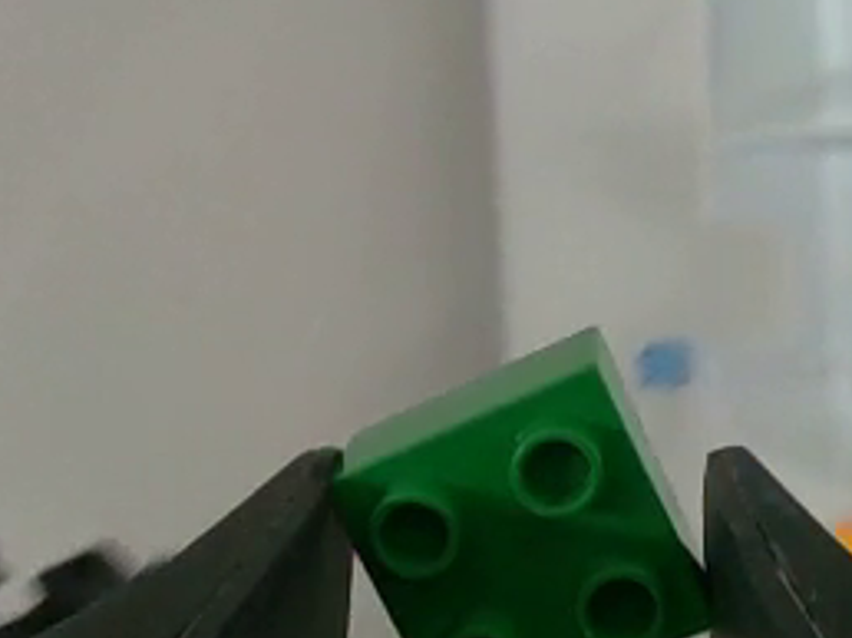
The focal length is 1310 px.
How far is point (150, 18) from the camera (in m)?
0.702
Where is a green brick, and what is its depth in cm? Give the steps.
Pixel: (510, 510)
Edge pixels: (382, 594), (657, 474)
Apparent size = √((657 − 382)² + (594 − 474)²) = 300 px
Real size ≈ 3.1 cm
Depth = focal length × real size / apparent size = 1310 × 3.1 / 300 = 13.5 cm
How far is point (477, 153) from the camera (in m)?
0.769
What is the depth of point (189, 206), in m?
0.717
